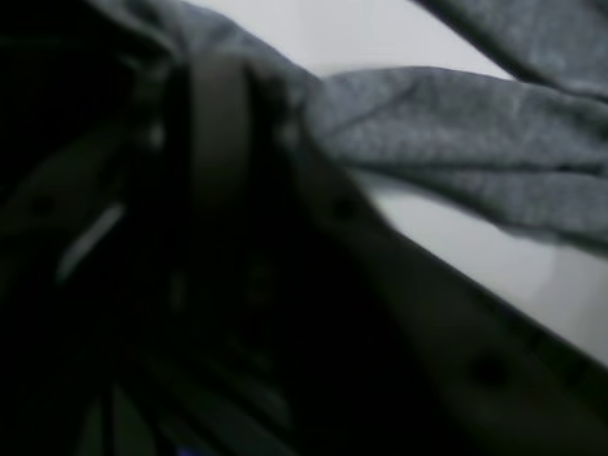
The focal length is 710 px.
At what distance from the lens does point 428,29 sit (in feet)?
0.930

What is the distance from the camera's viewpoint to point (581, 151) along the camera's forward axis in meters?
0.346

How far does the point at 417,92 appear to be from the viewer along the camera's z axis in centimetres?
27.9

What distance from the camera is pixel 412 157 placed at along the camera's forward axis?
28.3 cm

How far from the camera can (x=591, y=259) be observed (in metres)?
0.385

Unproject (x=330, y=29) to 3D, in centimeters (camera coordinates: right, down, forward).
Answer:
(0.9, -7.2, 25.3)

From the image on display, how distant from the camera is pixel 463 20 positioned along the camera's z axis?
0.951ft

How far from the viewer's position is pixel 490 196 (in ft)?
1.049

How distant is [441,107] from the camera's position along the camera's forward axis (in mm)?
288

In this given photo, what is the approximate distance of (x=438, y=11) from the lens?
0.937ft
